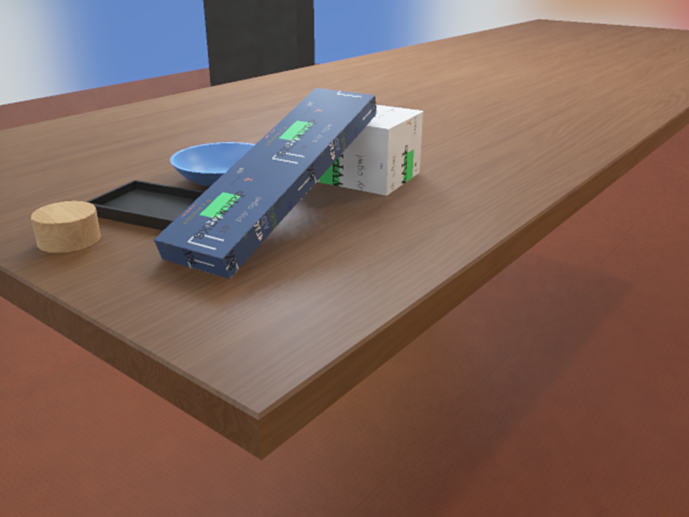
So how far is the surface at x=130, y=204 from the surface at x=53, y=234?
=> 3.9 in
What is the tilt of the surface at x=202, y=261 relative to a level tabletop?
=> 73°
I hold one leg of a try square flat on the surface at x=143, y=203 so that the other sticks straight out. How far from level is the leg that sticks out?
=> 90°
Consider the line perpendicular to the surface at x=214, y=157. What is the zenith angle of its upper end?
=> 45°
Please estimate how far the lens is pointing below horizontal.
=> 26°
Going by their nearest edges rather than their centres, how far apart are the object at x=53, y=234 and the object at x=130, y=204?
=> 0.9 in
